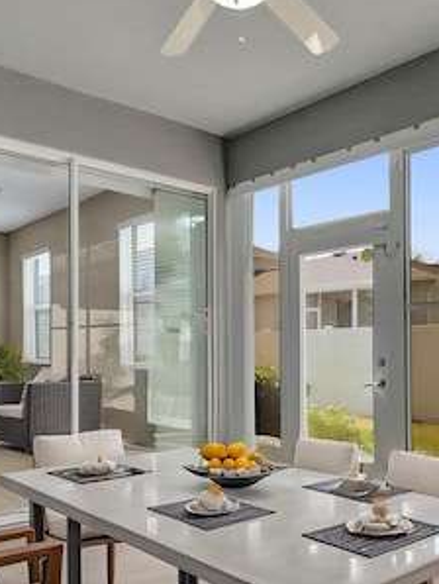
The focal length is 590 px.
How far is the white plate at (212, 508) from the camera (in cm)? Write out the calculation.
Endpoints: (184, 506), (240, 507)
Real size ≈ 17.7 cm
Size in the image = √((240 - 184)² + (507 - 506)²) = 56 px
Distance = focal length · real size / size in the image = 590 · 17.7 / 56 = 186.5 cm
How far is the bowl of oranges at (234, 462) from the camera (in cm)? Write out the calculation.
Endpoints: (199, 447), (267, 476)
Real size ≈ 28.4 cm
Size in the image = √((267 - 199)² + (476 - 447)²) = 74 px
Distance = focal length · real size / size in the image = 590 · 28.4 / 74 = 226.4 cm
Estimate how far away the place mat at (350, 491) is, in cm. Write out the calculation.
Endpoints: (303, 486), (410, 490)
Real size ≈ 39.2 cm
Size in the image = √((410 - 303)² + (490 - 486)²) = 107 px
Distance = focal length · real size / size in the image = 590 · 39.2 / 107 = 216.1 cm
